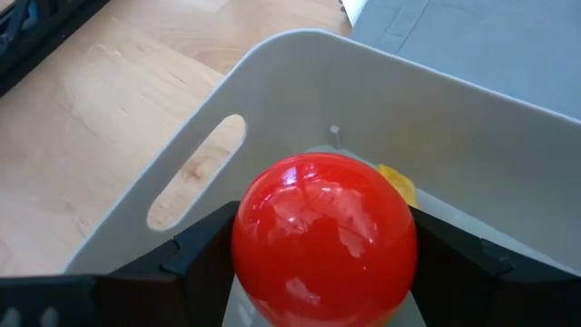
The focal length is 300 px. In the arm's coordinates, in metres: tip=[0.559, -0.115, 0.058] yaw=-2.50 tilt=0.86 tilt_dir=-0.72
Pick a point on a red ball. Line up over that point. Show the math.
Red ball: at (323, 238)
Spot straight below the gripper: (320, 217)
Gap right in the picture ~ 0.006 m
Gap up in the picture ~ -0.017 m
Picture right, in the arm's axes = (cos(yaw), sin(yaw)) = (cos(-2.50), sin(-2.50)) = (-0.801, -0.598)
Picture up, in the arm's axes = (-sin(yaw), cos(yaw)) = (0.598, -0.801)
Move = gap right * picture right + gap up * picture up = 0.006 * (-0.801, -0.598) + (-0.017) * (0.598, -0.801) = (-0.015, 0.010) m
Goal = tip + move = (0.559, -0.115) + (-0.015, 0.010) = (0.544, -0.105) m
Distance to move = sqrt((-0.015)**2 + 0.010**2) = 0.018 m
Lined up already (within 0.02 m)? 0.018 < 0.02, so yes
